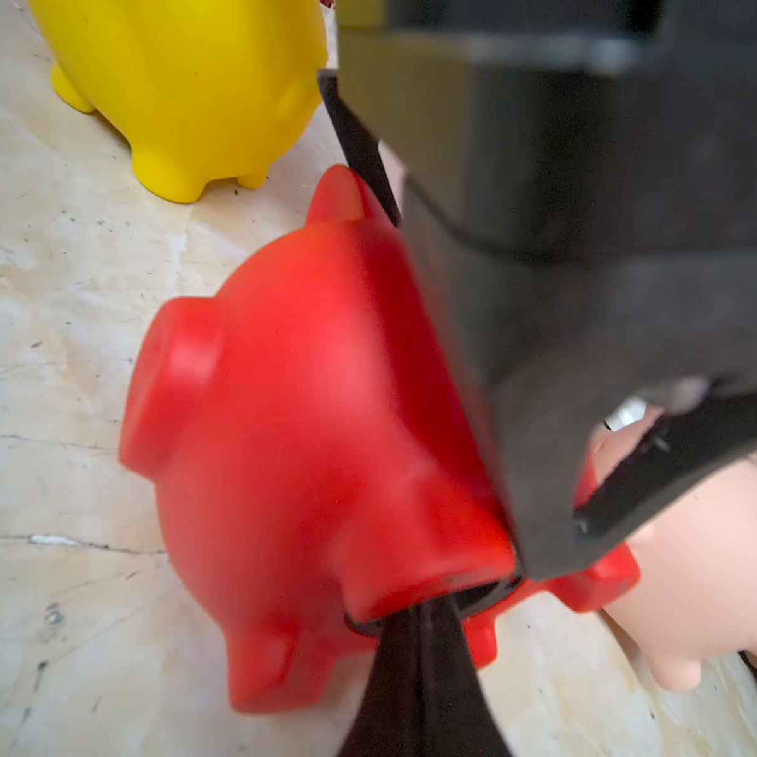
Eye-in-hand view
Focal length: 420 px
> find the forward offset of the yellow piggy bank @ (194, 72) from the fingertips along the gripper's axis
~12.0 centimeters.
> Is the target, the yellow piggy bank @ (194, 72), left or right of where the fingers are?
Left.
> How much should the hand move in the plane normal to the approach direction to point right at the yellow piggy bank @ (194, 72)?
Left by 8.2 centimeters; up by 11.0 centimeters.
